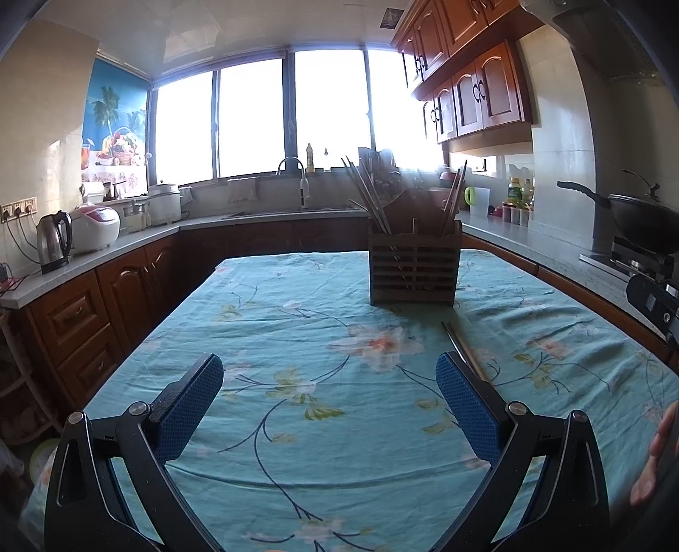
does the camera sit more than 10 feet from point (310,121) No.
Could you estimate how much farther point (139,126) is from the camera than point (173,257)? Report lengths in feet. 0.8 feet.
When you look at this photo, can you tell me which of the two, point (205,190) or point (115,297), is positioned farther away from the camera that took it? Point (205,190).
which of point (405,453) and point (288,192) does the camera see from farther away Point (288,192).
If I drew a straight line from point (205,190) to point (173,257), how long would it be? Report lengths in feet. 2.5 feet.
